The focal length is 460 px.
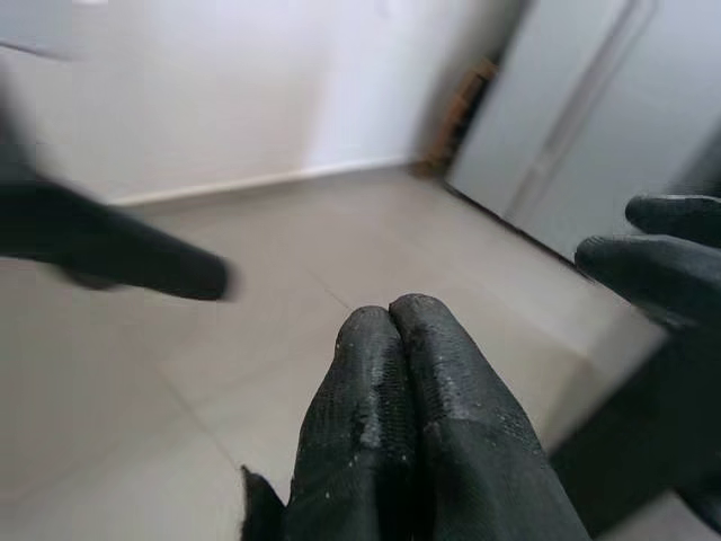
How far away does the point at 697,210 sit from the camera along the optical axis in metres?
0.212

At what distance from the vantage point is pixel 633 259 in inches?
7.04

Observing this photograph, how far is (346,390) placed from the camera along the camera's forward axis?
0.067m

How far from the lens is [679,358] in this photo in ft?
2.608

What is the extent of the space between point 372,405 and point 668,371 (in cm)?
93.4

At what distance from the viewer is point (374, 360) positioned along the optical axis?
0.234ft

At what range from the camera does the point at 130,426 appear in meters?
0.849

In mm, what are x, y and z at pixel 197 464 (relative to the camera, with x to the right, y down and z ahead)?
(-307, 360, 840)

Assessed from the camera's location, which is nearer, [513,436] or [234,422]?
[513,436]

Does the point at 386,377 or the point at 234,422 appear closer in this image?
the point at 386,377

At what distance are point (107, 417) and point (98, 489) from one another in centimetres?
12.1

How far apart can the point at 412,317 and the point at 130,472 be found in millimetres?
922

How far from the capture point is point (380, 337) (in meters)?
0.077

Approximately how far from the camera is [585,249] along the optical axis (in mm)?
207

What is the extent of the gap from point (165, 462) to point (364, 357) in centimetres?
90.9

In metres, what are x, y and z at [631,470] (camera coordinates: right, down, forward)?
(0.493, 0.373, 0.846)

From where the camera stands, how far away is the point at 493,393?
64mm

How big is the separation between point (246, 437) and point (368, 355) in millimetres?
905

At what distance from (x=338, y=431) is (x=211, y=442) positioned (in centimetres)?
90.8

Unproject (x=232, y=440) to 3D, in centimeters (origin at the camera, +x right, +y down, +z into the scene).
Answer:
(-25.4, 32.8, 87.9)
